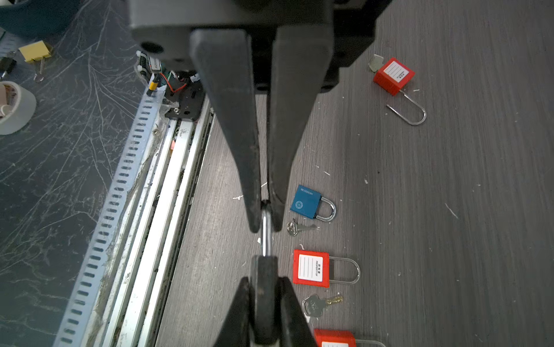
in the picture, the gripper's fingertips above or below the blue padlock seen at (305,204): Below.
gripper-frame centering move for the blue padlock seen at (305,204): Right by 5.9 cm, down by 7.2 cm.
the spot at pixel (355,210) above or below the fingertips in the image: Above.
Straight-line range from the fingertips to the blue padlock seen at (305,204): 19.1 cm.
